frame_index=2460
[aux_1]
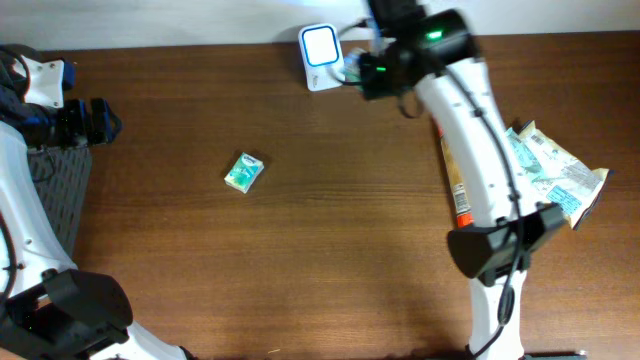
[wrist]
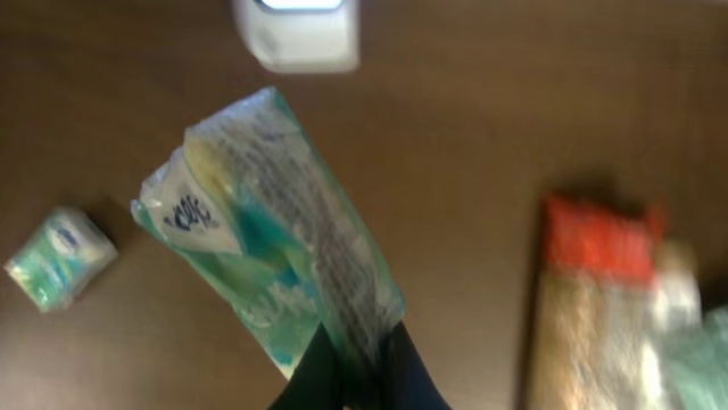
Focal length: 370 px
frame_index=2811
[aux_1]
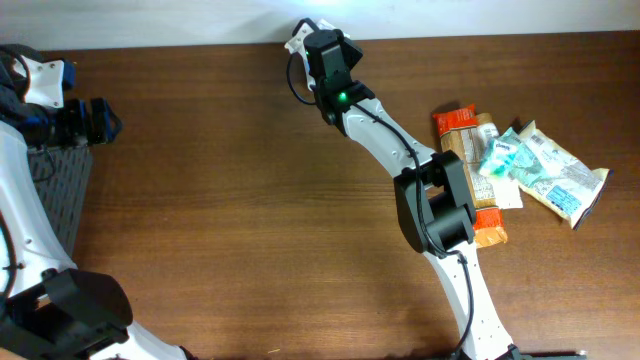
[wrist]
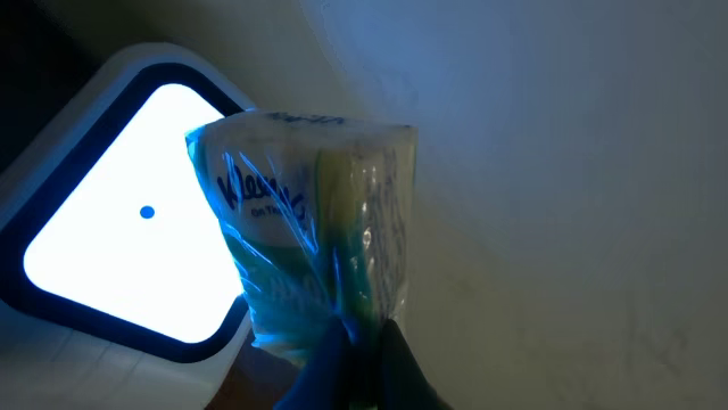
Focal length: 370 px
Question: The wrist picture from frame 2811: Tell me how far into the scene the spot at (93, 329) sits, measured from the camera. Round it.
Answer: The camera is 0.10 meters from the spot at (93, 329).

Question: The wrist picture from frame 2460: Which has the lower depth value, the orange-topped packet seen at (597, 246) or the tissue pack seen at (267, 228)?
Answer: The tissue pack is in front.

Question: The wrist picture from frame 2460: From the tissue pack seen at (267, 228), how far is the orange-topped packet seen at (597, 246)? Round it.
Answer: roughly 0.30 meters

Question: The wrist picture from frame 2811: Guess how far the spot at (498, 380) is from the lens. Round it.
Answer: The spot at (498, 380) sits about 0.33 meters away.

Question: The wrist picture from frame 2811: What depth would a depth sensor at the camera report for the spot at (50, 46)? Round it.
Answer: Close to 0.17 meters.

